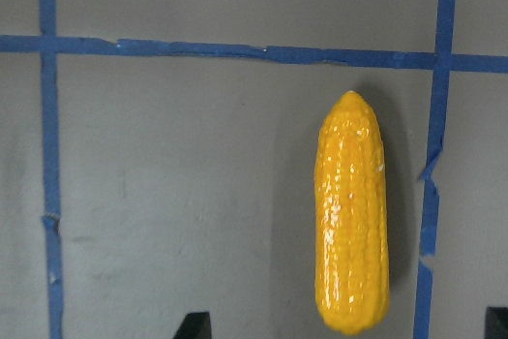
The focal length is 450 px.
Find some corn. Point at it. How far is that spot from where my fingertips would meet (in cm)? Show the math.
Where the fingertips would meet: pixel (345, 323), depth ~ 16.0 cm
Corn: pixel (351, 286), depth ~ 23.0 cm
Ahead = object depth - fingertip depth = 23.0 - 16.0 = 7.0 cm
Right of the fingertips ~ 0.8 cm
Down from the fingertips ~ 0.8 cm
Total distance = sqrt(ahead**2 + right**2 + down**2) = sqrt(7.0**2 + 0.8**2 + 0.8**2) = 7.1 cm
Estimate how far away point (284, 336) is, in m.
0.28
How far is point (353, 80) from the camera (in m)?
0.26
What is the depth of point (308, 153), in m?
0.26
